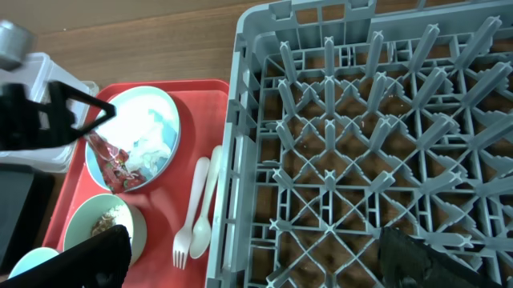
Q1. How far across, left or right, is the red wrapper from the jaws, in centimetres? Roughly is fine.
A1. About 20 cm left.

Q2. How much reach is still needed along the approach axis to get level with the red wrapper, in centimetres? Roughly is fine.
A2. Estimated 25 cm.

